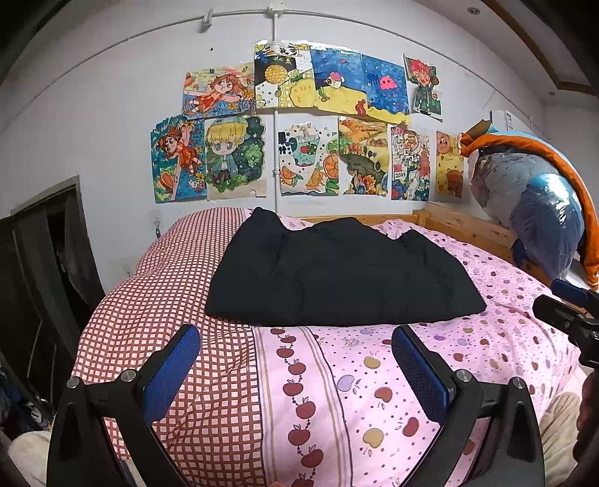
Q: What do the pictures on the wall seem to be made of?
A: Paper
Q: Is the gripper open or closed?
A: Open
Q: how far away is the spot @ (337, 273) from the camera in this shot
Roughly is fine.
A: 35 cm
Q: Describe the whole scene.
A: A dark piece of clothing lies on a bed covered in pink patterned and red checked fabric. Colorful drawings hang on the white wall behind it, and a bulging plastic-wrapped bundle with orange trim is on the right. Black gripper fingers with blue pads reach in from the bottom of the view.
